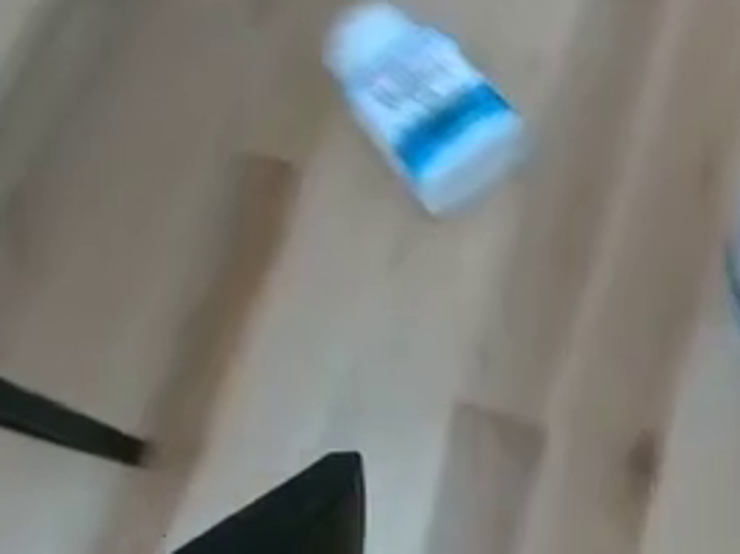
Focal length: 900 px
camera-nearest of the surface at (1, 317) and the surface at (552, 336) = surface at (552, 336)
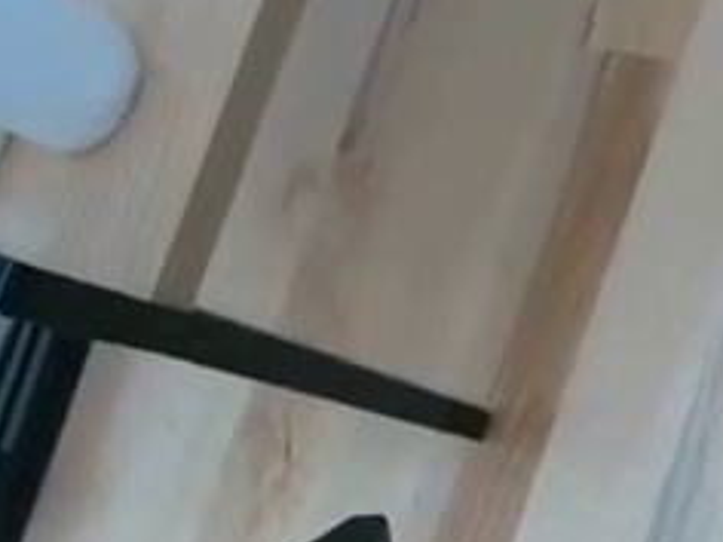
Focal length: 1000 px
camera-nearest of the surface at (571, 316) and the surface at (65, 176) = surface at (65, 176)
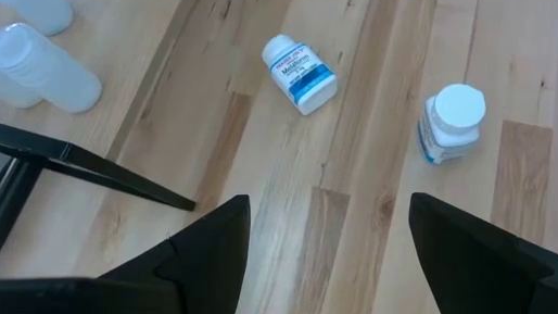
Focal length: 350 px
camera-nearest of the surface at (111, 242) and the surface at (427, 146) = surface at (427, 146)
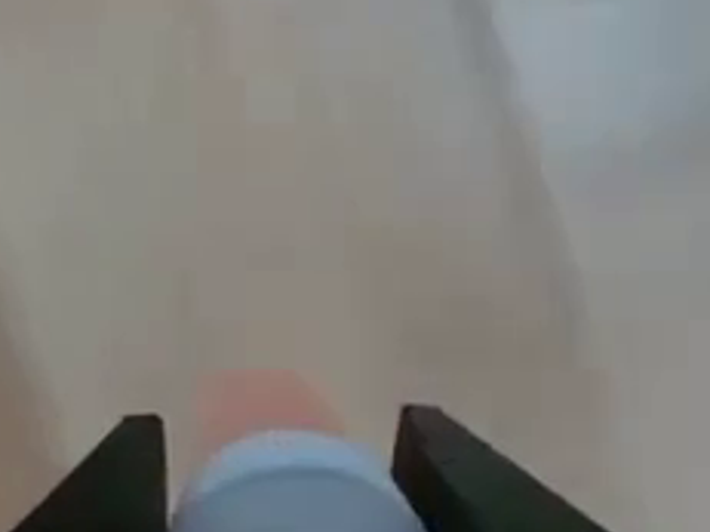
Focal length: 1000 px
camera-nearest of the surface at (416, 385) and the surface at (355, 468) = surface at (355, 468)
